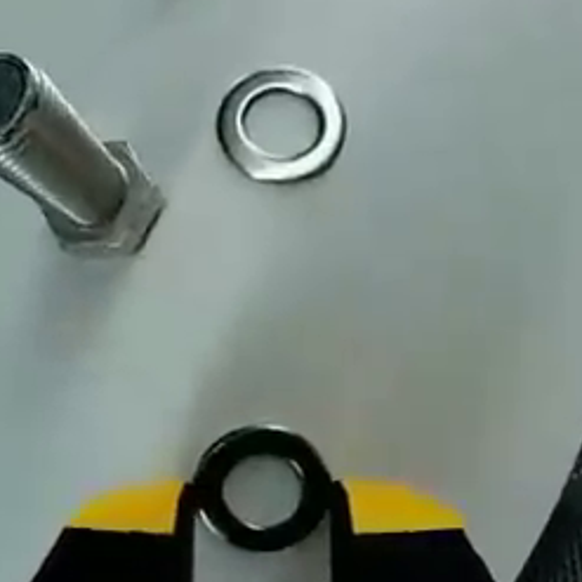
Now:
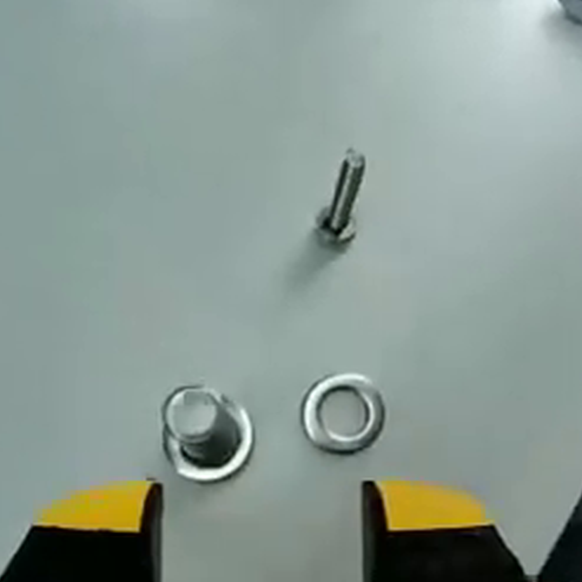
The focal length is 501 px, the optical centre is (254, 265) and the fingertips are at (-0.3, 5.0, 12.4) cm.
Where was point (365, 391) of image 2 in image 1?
[310, 88]
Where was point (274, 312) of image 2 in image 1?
[159, 21]
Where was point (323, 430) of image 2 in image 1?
[256, 153]
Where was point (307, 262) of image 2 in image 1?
out of view
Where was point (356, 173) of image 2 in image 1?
out of view
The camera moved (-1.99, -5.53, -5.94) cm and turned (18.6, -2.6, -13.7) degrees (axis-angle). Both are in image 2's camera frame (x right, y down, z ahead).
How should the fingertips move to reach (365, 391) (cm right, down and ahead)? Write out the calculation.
Match in image 1: (310, 88)
Lens distortion: too large to triangulate
Depth by eye: about 21.3 cm
Right of the camera: about 4.9 cm
Down from the camera: about 5.6 cm
From the fingertips = (right, down, depth) - fingertips = (4.9, 5.6, 21.3) - (-0.3, 5.0, 12.4) = (5.2, 0.6, 8.9) cm
Between the fingers? no
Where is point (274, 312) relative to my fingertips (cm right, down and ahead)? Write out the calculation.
Match in image 1: (159, 21)
Lens distortion: too large to triangulate
Depth by eye: about 23.1 cm
Right of the camera = (x - centre x) * depth / focal length = (274 - 254) * 23.1 / 501 = 0.9 cm
Down from the camera = (y - centre y) * depth / focal length = (312 - 265) * 23.1 / 501 = 2.2 cm
From the fingertips = (right, down, depth) - fingertips = (0.9, 2.2, 23.1) - (-0.3, 5.0, 12.4) = (1.2, -2.8, 10.7) cm
Between the fingers? no
